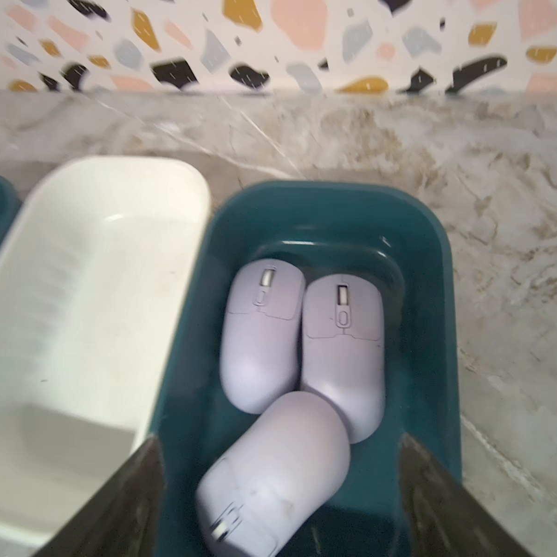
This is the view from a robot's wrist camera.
**how far is the white rectangular plastic tub @ [33, 416] off the gripper centerline, left or right? Reply in plain English.**
That's 20.3 centimetres to the left.

**Say the depth of the white rectangular plastic tub @ [33, 416]. Reply in plain English.**
It's 25.2 centimetres away.

